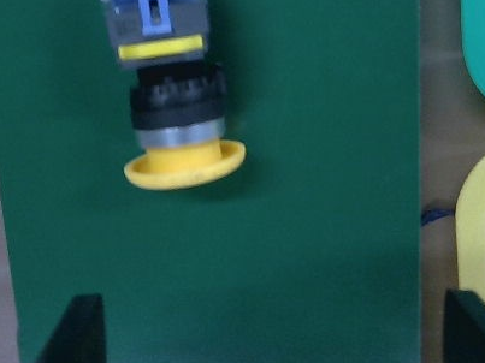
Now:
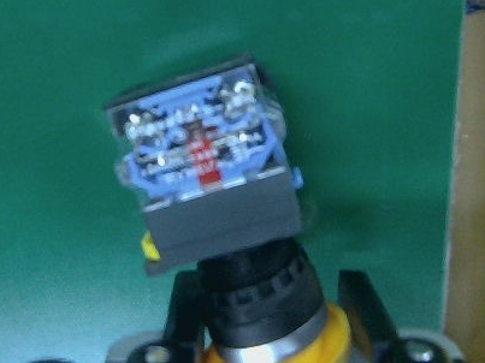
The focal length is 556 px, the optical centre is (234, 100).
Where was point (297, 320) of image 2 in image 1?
moved
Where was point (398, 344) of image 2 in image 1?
on the gripper
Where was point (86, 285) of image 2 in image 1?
out of view
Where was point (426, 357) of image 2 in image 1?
on the gripper
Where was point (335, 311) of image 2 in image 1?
on the gripper
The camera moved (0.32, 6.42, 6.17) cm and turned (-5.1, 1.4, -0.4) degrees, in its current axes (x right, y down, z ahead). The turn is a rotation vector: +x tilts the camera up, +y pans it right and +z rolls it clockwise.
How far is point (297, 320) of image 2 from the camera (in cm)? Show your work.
Same point in image 1: it moved, so can't triangulate
Estimated depth ≈ 12.1 cm
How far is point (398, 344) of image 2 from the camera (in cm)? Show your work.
Same point in image 1: it moves with the camera, so can't triangulate
Estimated depth ≈ 11.4 cm
